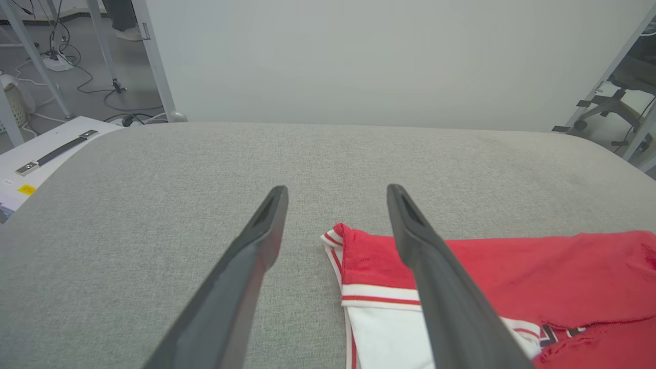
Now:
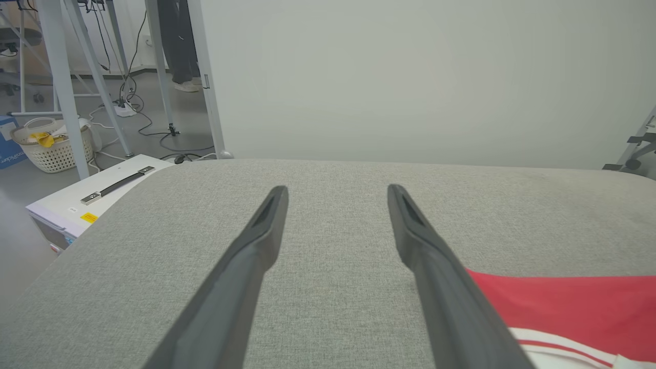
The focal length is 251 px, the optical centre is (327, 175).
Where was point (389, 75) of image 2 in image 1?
[352, 29]
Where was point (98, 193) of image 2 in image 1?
[35, 163]
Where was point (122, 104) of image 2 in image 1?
[54, 56]
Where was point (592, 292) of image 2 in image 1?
[524, 249]
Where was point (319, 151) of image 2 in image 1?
[280, 112]
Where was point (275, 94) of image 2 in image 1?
[228, 47]
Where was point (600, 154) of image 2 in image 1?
[551, 115]
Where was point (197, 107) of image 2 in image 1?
[142, 60]
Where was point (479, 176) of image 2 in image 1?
[436, 139]
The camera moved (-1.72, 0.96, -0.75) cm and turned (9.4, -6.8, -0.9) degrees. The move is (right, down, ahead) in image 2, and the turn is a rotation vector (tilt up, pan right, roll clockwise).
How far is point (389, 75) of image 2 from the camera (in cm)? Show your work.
Same point in image 1: (352, 29)
Lens distortion: small
Without the rotation = (352, 29) rotated by (-9.4, 6.8, 0.9) degrees = (381, 78)
Parallax in x = 381 - 389 = -8 px, too small to triangulate
Depth ~ 56.4 cm
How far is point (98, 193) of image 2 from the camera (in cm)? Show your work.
Same point in image 1: (35, 163)
Lens distortion: too large to triangulate
Depth ~ 59.4 cm
